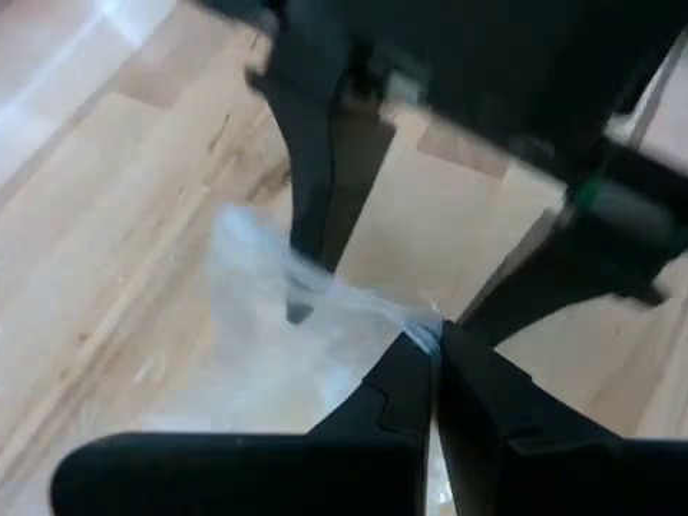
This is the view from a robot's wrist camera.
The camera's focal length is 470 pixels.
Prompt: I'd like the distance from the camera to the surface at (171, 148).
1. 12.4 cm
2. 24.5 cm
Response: 2. 24.5 cm

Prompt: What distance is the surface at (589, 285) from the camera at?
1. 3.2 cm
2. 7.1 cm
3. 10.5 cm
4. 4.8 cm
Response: 3. 10.5 cm

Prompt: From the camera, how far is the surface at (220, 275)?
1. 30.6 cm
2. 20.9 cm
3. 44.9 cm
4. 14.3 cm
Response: 2. 20.9 cm

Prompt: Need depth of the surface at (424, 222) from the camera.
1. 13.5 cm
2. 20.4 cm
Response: 2. 20.4 cm

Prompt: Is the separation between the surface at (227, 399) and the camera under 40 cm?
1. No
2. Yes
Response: 2. Yes

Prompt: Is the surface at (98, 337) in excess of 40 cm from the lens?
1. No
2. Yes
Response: 1. No

